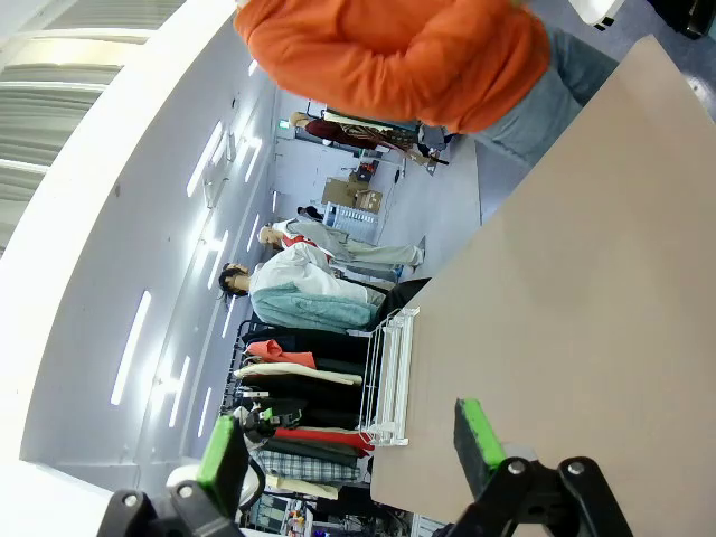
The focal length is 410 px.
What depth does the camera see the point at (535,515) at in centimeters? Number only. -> 8.2
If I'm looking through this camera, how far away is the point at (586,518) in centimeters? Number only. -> 7.2
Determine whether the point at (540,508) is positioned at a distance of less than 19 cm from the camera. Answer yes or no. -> Yes
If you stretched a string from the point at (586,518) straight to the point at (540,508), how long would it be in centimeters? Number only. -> 1.4
